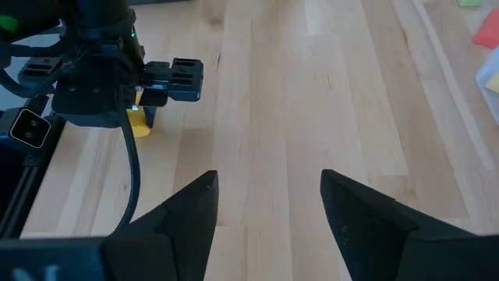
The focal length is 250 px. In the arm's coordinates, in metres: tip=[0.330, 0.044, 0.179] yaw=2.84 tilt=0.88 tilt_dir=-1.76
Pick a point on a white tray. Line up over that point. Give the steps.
White tray: pixel (489, 69)
Where the gripper would land: (282, 242)
Gap right in the picture ≈ 0.274 m
Gap up in the picture ≈ 0.196 m
Picture right, in the arm's axes = (cos(yaw), sin(yaw)) = (cos(2.84), sin(2.84)) = (-0.955, 0.297)
Picture up, in the arm's axes = (-sin(yaw), cos(yaw)) = (-0.297, -0.955)
Move = gap right × picture right + gap up × picture up = 0.274 × (-0.955, 0.297) + 0.196 × (-0.297, -0.955) = (-0.320, -0.106) m
Target = tip + move = (0.330, 0.044) + (-0.320, -0.106) = (0.010, -0.062) m
Length of the move = √((-0.320)² + (-0.106)²) = 0.337 m
Lined up before moving (within 0.02 m)? 0.337 ≥ 0.02, so no
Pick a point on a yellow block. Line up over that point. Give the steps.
Yellow block: pixel (493, 85)
Where the gripper would land: (282, 242)
Gap right in the picture ≈ 0.273 m
Gap up in the picture ≈ 0.176 m
Picture right, in the arm's axes = (cos(yaw), sin(yaw)) = (cos(2.84), sin(2.84)) = (-0.955, 0.297)
Picture up, in the arm's axes = (-sin(yaw), cos(yaw)) = (-0.297, -0.955)
Move = gap right × picture right + gap up × picture up = 0.273 × (-0.955, 0.297) + 0.176 × (-0.297, -0.955) = (-0.313, -0.087) m
Target = tip + move = (0.330, 0.044) + (-0.313, -0.087) = (0.017, -0.043) m
Length of the move = √((-0.313)² + (-0.087)²) = 0.325 m
Lined up before moving (within 0.02 m)? 0.325 ≥ 0.02, so no
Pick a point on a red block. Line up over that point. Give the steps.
Red block: pixel (486, 38)
Where the gripper would land: (282, 242)
Gap right in the picture ≈ 0.307 m
Gap up in the picture ≈ 0.266 m
Picture right, in the arm's axes = (cos(yaw), sin(yaw)) = (cos(2.84), sin(2.84)) = (-0.955, 0.297)
Picture up, in the arm's axes = (-sin(yaw), cos(yaw)) = (-0.297, -0.955)
Move = gap right × picture right + gap up × picture up = 0.307 × (-0.955, 0.297) + 0.266 × (-0.297, -0.955) = (-0.372, -0.163) m
Target = tip + move = (0.330, 0.044) + (-0.372, -0.163) = (-0.042, -0.119) m
Length of the move = √((-0.372)² + (-0.163)²) = 0.406 m
Lined up before moving (within 0.02 m)? 0.406 ≥ 0.02, so no
